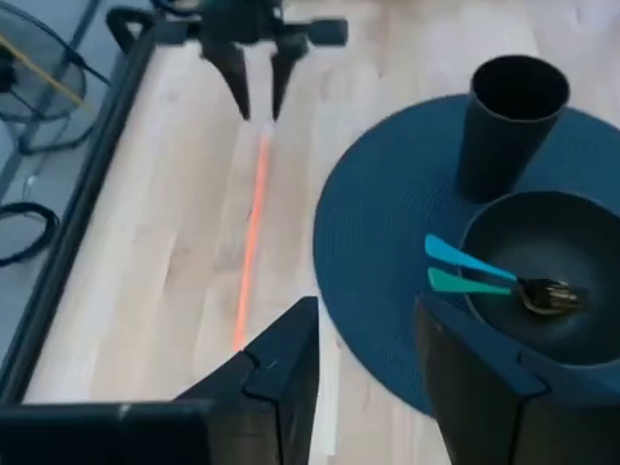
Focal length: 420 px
Based on the photo, the length of the cup is estimated at 14 centimeters.
The physical width of the cup comes out to 7 centimeters.
Of the orange stick and the teal handle at [441, 251], the more remote from the camera is the orange stick.
distance from the teal handle at [441, 251] to the orange stick at [251, 243] is roughly 21 centimeters
The image puts the cup at a depth of 37 centimeters.
